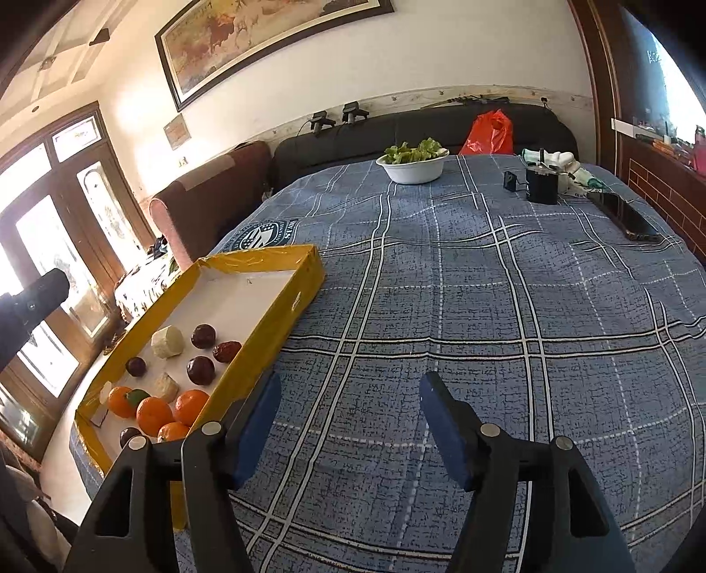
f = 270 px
camera-to-point at (521,290) distance - 216 millimeters
camera range to the point at (227,131) - 1681 millimeters
the point at (483,412) z-depth - 149 millimeters
the point at (483,412) → the point at (347,78) length - 1846 millimeters
